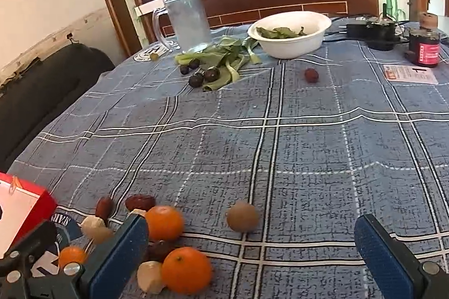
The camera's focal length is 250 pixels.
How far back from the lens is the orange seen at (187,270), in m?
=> 0.135m.
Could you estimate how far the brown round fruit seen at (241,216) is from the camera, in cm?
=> About 17.0cm from the camera.
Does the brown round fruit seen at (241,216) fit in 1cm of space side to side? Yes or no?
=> No
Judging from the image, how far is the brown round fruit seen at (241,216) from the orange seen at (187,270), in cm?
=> Roughly 5.5cm.
